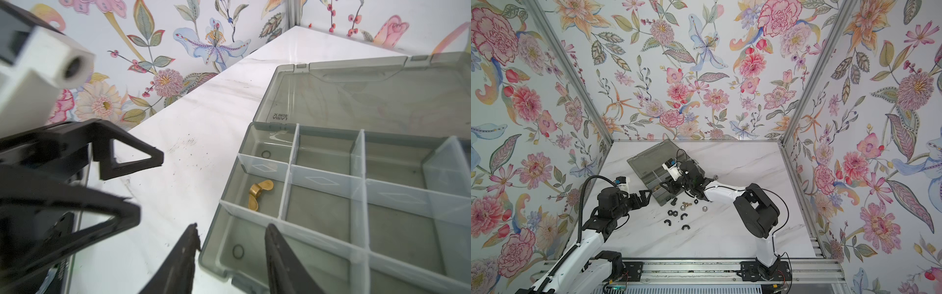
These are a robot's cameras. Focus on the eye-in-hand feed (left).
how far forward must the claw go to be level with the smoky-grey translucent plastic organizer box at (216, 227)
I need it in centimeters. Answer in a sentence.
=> The forward distance from the fingertips along the gripper's pointing direction to the smoky-grey translucent plastic organizer box at (216, 227) is 7.3 cm.
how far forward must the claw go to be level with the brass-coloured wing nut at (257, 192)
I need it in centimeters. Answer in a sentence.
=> The forward distance from the fingertips along the gripper's pointing direction to the brass-coloured wing nut at (257, 192) is 11.5 cm.
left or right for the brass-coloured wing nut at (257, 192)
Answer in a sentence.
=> To grasp the brass-coloured wing nut at (257, 192), the jaws have to slide right.
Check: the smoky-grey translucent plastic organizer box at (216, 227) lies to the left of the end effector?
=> Yep.
